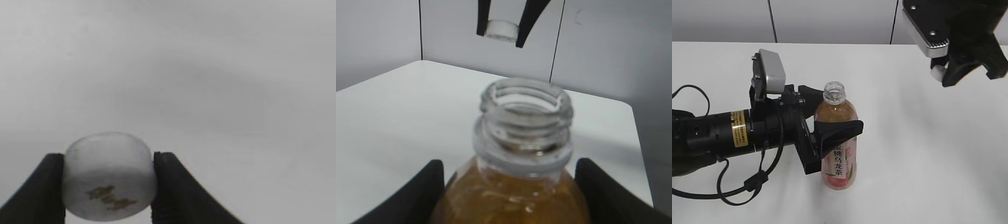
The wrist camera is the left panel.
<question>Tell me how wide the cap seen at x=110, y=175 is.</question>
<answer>Around 2.6 centimetres across.</answer>
